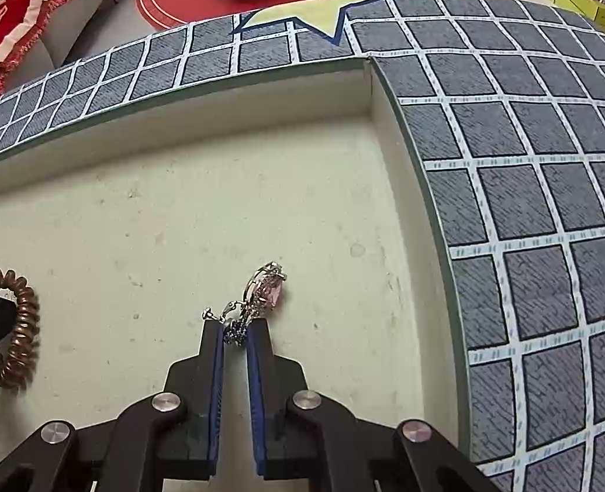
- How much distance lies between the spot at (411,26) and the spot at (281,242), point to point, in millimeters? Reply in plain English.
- Straight-line distance, the spot at (411,26) to the spot at (281,242): 180mm.
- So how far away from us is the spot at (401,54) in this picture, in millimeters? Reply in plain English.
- From the lens, the spot at (401,54) is about 192mm away.
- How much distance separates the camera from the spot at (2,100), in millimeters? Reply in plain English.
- In this image, the depth of the spot at (2,100) is roughly 259mm.
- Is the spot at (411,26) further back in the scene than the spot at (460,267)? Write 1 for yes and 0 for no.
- 1
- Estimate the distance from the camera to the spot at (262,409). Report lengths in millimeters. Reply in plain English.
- Looking through the camera, the spot at (262,409) is about 78mm away.
